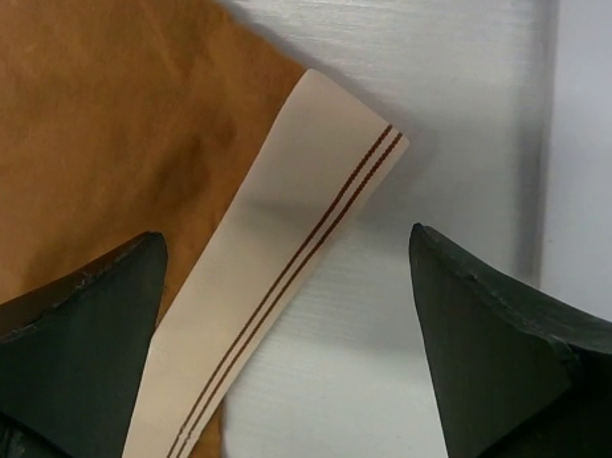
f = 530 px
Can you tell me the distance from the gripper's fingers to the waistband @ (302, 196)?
2.2 cm

